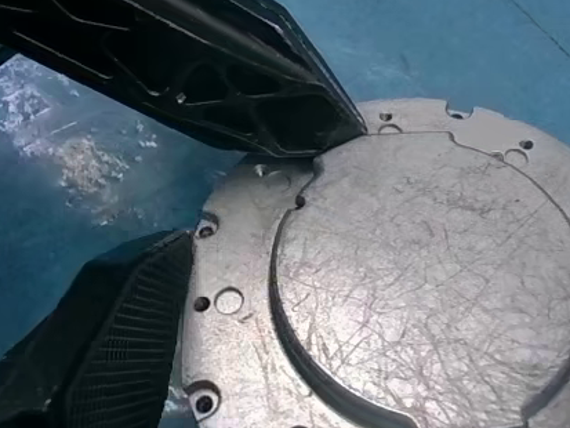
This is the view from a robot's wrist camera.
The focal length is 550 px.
Operator: closer to camera: the spot at pixel [567, 253] or the spot at pixel [42, 138]? Return JSON.
Robot: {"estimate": "spot at pixel [567, 253]"}
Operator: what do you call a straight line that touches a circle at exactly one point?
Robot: it's called a tangent.
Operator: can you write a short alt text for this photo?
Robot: a black two-fingered gripper at the edge of a round silver metal part on a worn blue surface.
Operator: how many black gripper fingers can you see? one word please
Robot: two
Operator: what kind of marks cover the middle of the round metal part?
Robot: lots of fine criss-crossing scratches
